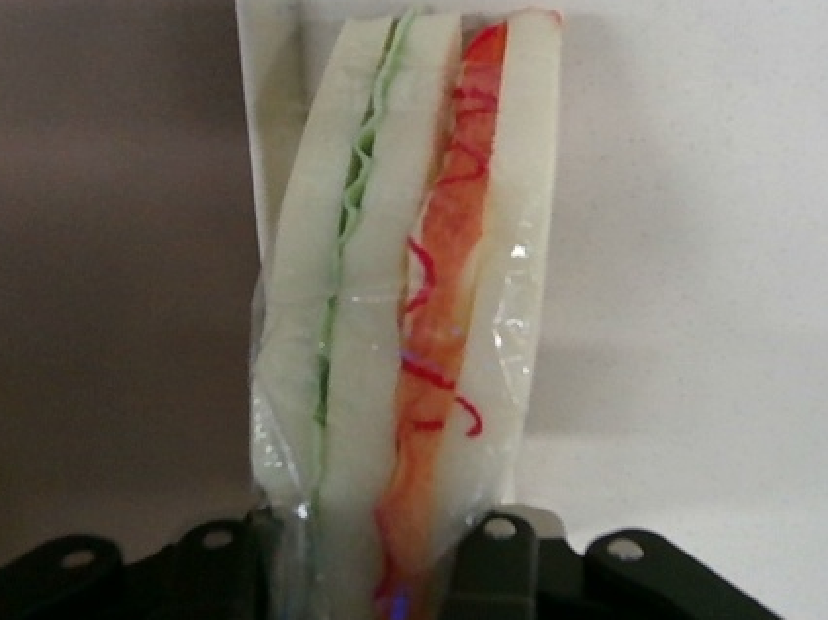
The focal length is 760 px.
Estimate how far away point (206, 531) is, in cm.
11.6
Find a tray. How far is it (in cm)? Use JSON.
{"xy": [821, 364], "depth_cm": 19.8}
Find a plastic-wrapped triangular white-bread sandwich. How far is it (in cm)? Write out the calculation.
Pixel: (412, 233)
Edges: (266, 317), (533, 360)
Size in pixels = √((533 - 266)² + (360 - 317)²) = 270 px
Physical size ≈ 4.5 cm
Distance from the camera = focal length × physical size / size in pixels = 760 × 4.5 / 270 = 12.7 cm
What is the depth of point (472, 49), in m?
0.153
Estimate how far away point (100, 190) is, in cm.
20.1
